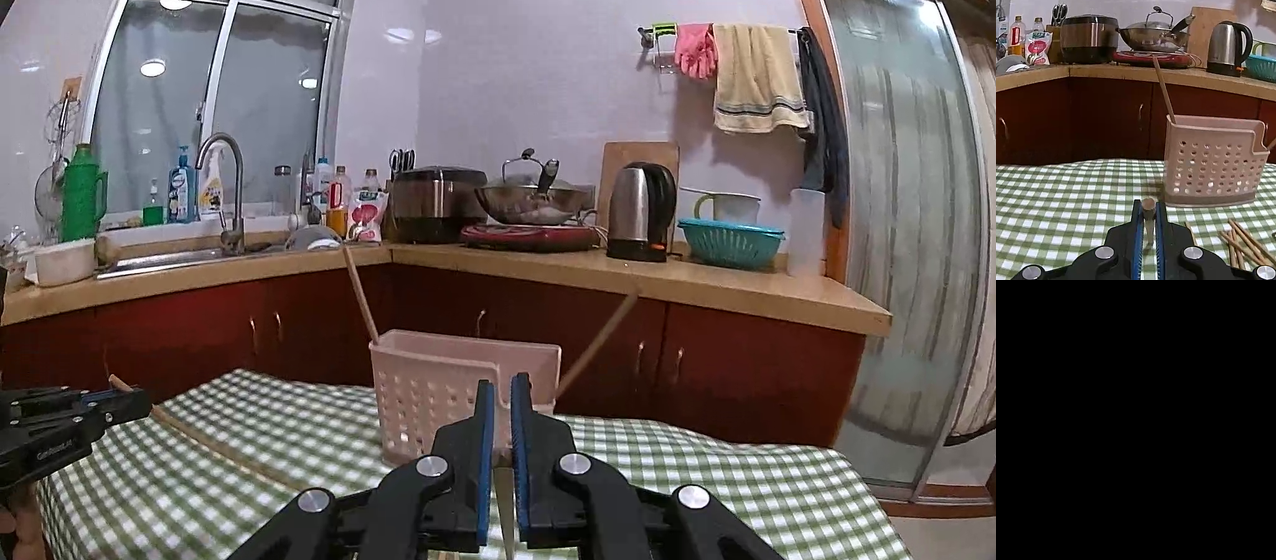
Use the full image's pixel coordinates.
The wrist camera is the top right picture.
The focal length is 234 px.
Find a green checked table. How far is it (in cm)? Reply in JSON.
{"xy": [1036, 209], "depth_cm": 35.8}
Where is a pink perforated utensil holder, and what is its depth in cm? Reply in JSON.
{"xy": [1212, 167], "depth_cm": 37.2}
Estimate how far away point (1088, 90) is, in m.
0.88
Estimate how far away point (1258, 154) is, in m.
0.38
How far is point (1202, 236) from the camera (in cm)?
33.6
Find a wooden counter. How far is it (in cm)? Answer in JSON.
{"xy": [1225, 81], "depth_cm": 69.8}
